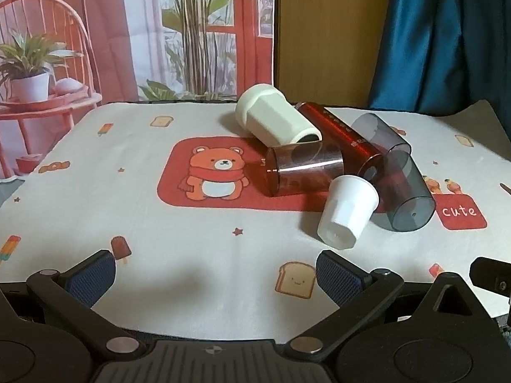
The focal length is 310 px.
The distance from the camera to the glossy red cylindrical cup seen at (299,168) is 384 millimetres.
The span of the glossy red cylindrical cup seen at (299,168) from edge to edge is 66 millimetres.
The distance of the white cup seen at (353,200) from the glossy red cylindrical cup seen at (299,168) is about 86 millimetres.
